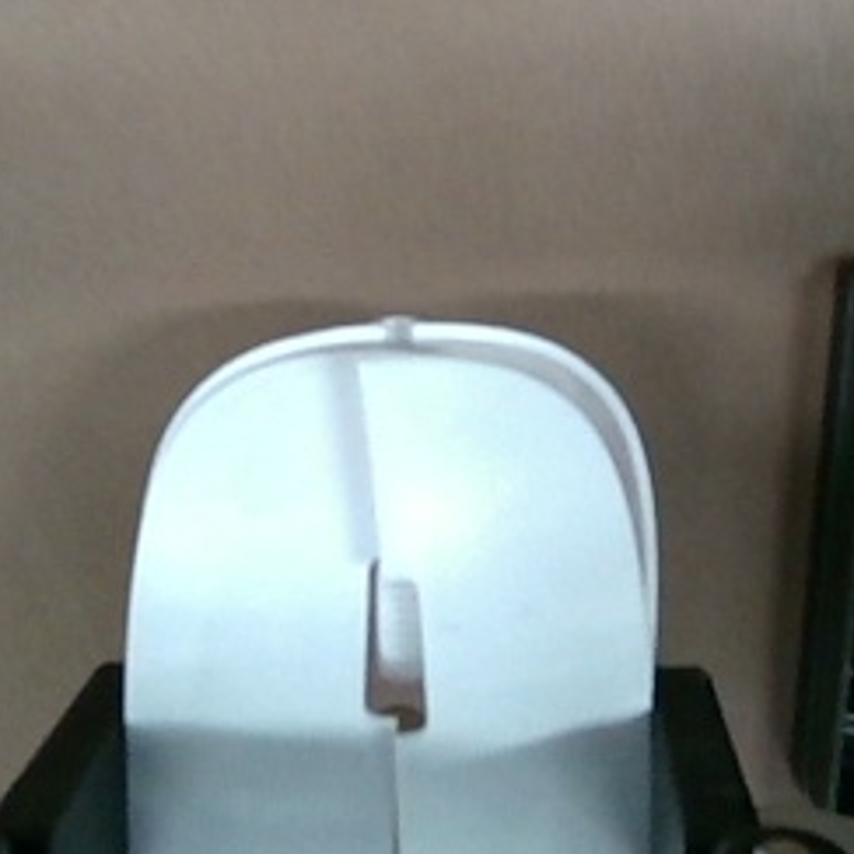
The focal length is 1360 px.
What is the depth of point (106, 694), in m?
0.150
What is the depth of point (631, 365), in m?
0.184
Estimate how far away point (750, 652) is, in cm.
19.3
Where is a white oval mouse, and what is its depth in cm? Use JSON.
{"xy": [390, 649], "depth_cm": 14.3}
